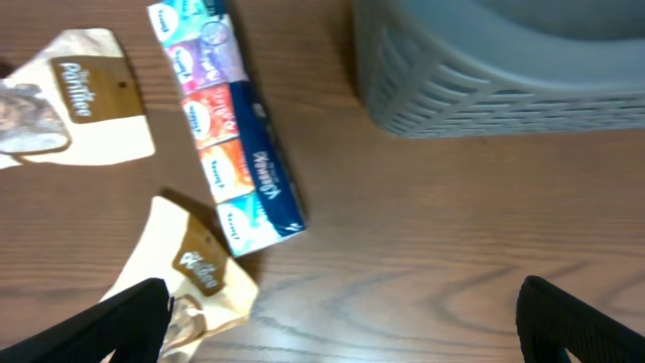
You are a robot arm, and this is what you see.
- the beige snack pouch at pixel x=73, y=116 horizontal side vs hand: left
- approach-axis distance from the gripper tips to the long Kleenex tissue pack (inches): 8.0
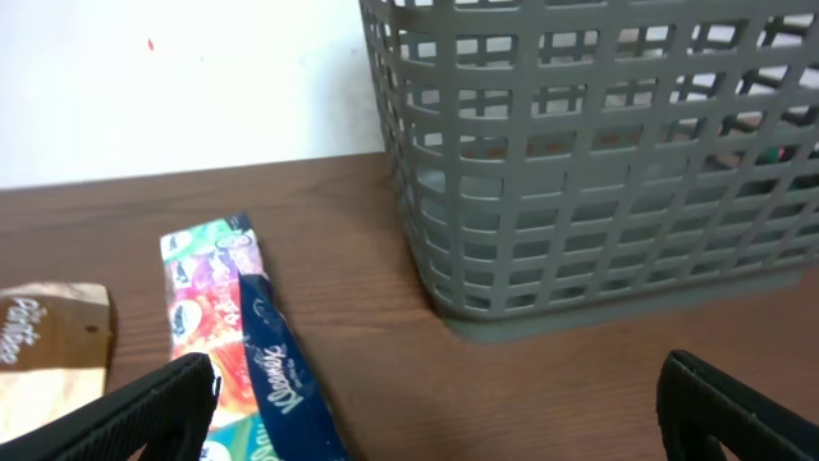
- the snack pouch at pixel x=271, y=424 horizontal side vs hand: left
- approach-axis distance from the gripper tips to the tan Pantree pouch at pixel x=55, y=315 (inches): 6.9
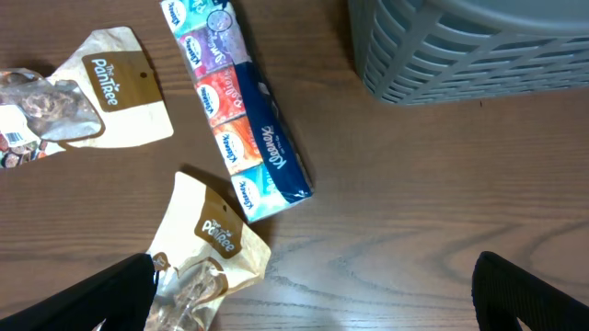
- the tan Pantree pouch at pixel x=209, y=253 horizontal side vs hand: left
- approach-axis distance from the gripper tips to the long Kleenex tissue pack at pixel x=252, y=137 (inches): 8.5
